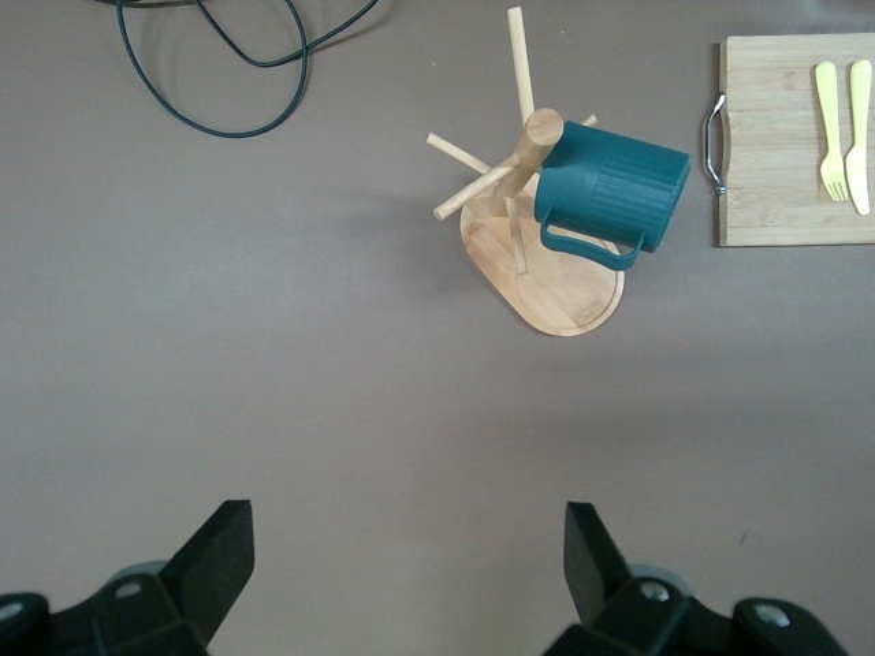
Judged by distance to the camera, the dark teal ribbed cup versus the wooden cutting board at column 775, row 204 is closer.
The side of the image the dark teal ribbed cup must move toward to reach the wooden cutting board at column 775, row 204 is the right.
